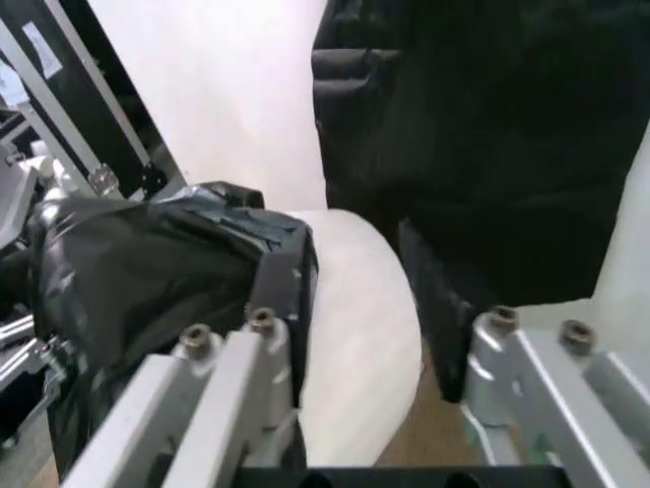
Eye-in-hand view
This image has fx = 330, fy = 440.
Work out whether point (45,165) or point (575,56) is the more distant one.
point (45,165)

Looking at this photo, what's the depth of point (360,75)? No need to be exact.
0.34 meters

what is the distance from camera to point (490,268) minus the distance to point (570,163)
No need to be exact.
0.08 meters

Distance of point (270,120) from the lens? No need to be exact.
0.56 meters

Depth of point (374,120) from the viewer? No need to be exact.
0.36 meters

Say how far point (570,163) is from point (490,268). No need to be exact.
0.11 meters

